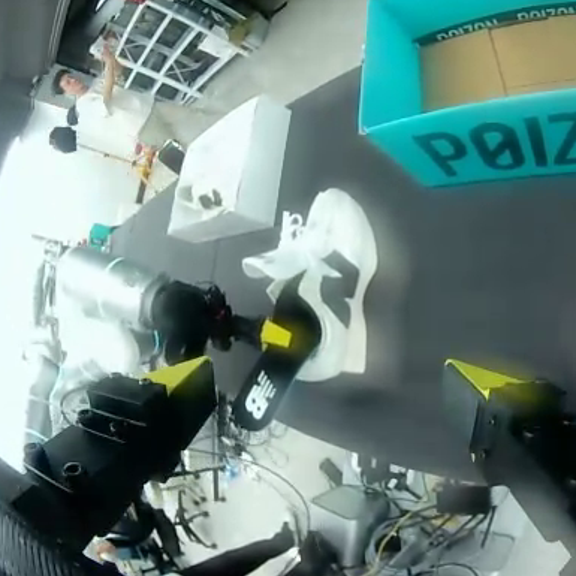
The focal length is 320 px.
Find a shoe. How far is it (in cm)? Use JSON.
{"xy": [334, 247], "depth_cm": 43.9}
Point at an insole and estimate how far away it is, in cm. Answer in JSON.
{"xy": [265, 389], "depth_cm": 35.1}
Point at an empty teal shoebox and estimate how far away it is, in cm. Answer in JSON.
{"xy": [543, 144], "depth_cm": 25.8}
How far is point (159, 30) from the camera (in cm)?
246.1
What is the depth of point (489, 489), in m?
0.721
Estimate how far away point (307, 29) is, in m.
2.317
